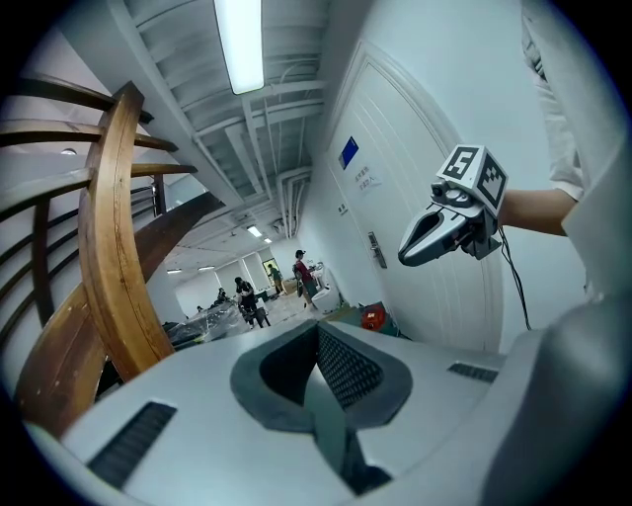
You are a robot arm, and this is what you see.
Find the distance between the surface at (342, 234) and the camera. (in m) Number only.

1.93

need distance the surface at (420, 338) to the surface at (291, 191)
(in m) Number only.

2.57

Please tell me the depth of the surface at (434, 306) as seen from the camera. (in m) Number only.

0.84

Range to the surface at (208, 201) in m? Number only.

1.41

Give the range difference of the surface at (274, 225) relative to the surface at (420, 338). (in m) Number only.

2.76

